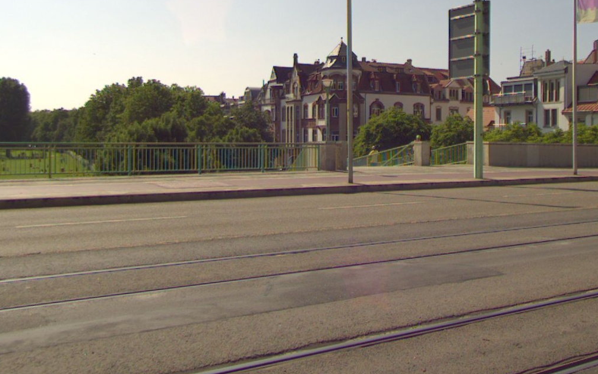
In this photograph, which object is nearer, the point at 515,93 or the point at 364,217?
the point at 364,217

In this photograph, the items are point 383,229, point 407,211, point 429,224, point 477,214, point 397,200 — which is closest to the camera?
point 383,229

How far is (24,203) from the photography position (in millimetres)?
12947

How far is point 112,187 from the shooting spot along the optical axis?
14524 mm

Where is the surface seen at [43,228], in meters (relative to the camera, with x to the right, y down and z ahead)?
(-3.94, 0.60, 9.15)

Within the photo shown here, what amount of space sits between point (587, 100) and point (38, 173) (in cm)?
5437

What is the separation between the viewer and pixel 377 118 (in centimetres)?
6708

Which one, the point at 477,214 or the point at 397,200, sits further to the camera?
the point at 397,200

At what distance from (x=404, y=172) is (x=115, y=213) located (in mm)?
11698

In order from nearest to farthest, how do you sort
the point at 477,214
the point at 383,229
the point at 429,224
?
the point at 383,229, the point at 429,224, the point at 477,214

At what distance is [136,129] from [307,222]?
109ft

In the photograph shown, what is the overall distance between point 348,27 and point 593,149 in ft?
62.6

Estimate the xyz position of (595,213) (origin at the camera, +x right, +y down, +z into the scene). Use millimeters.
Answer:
(5430, 464, 10776)

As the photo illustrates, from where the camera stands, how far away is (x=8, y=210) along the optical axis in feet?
38.2

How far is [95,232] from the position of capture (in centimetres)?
907

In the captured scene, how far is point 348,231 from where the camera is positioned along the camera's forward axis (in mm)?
8460

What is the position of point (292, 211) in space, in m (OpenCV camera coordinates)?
(-0.12, 0.45, 11.29)

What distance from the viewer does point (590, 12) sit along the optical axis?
22840mm

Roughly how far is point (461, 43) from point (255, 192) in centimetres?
1055

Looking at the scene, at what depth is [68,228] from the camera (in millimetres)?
9563

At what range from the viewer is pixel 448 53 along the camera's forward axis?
72.0 ft

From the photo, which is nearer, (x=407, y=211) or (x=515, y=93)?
(x=407, y=211)

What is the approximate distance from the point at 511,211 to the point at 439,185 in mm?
7679
